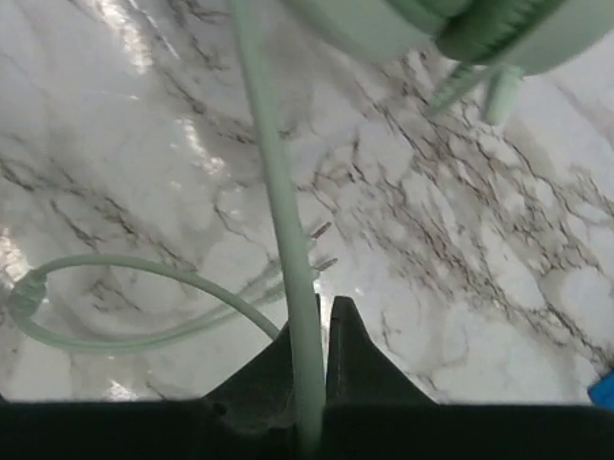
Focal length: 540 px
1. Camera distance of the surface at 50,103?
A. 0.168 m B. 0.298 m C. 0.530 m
B. 0.298 m
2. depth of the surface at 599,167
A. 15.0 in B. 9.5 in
A. 15.0 in
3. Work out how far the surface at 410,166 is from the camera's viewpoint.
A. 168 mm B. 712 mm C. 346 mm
C. 346 mm
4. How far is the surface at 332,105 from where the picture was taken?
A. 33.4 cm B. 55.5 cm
A. 33.4 cm
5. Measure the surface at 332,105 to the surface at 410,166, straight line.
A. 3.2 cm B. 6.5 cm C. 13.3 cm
B. 6.5 cm
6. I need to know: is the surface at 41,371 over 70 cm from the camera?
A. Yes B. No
B. No
